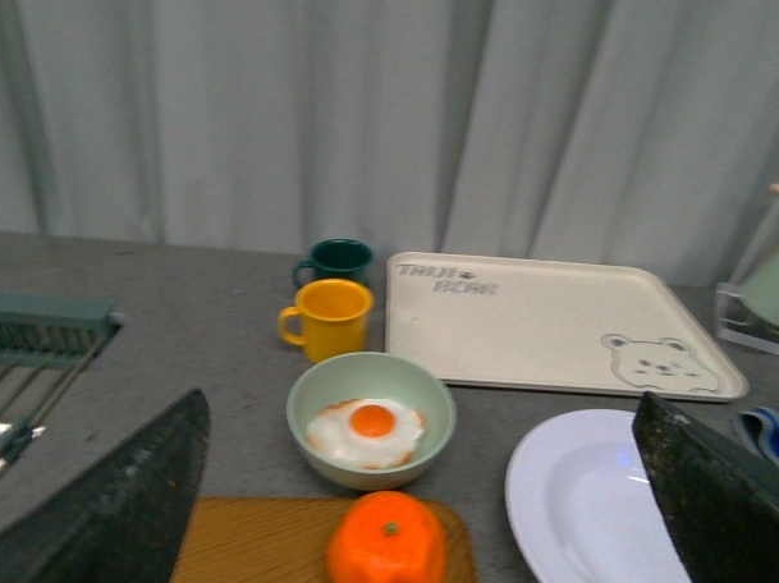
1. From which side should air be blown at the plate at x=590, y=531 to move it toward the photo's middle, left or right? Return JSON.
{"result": "right"}
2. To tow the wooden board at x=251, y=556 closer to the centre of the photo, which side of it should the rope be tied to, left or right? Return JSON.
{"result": "right"}
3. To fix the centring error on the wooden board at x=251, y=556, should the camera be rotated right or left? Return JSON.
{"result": "left"}
